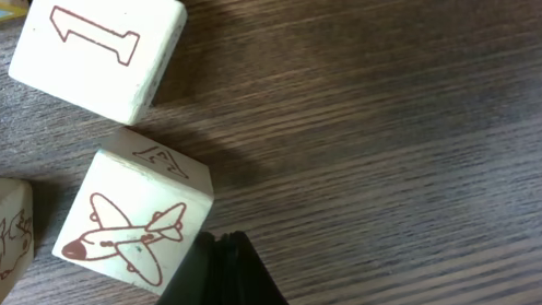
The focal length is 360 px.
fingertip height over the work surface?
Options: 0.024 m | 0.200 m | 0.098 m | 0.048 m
0.024 m
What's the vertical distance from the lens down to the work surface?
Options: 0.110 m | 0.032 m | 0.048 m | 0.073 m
0.110 m
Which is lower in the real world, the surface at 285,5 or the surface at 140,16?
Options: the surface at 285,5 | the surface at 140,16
the surface at 285,5
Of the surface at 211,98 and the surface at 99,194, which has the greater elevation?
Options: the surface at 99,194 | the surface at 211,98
the surface at 99,194
